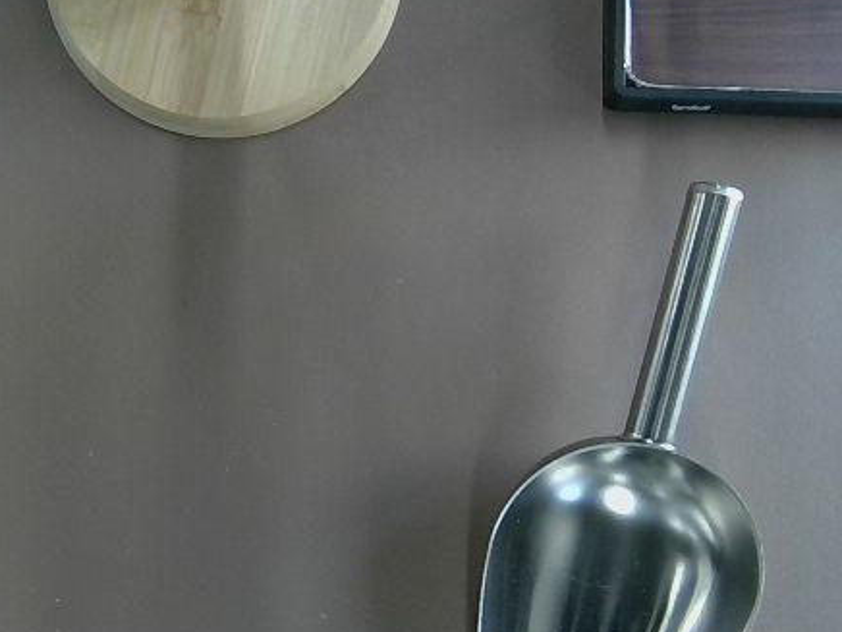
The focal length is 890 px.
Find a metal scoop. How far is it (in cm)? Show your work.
Position in the image: (622, 578)
Edges: (538, 470), (751, 524)
Apparent span = √((751 - 538)² + (524 - 470)²) = 220 px
Real span ≈ 7.6 cm
Distance from the camera = focal length × real span / apparent span = 890 × 7.6 / 220 = 30.7 cm
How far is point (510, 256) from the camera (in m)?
0.367
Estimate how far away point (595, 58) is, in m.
0.376
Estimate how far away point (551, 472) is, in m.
0.323
